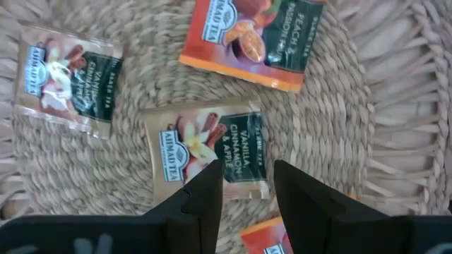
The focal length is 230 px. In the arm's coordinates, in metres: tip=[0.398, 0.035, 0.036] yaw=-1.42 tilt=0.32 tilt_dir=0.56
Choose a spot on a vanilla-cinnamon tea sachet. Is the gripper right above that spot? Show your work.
Vanilla-cinnamon tea sachet: pixel (205, 144)
Where the gripper would land: (251, 153)
Gap right in the picture: about -0.030 m
Gap up in the picture: about 0.006 m
Picture right, in the arm's axes = (cos(yaw), sin(yaw)) = (cos(-1.42), sin(-1.42)) = (0.150, -0.989)
Picture up, in the arm's axes = (-sin(yaw), cos(yaw)) = (0.989, 0.150)
Move = gap right * picture right + gap up * picture up = -0.030 * (0.150, -0.989) + 0.006 * (0.989, 0.150) = (0.001, 0.031) m
Goal = tip + move = (0.398, 0.035) + (0.001, 0.031) = (0.399, 0.066) m
Length of the move = sqrt(0.001^2 + 0.031^2) = 0.031 m
Lined up (within 0.02 m)? 0.031 >= 0.02, so no
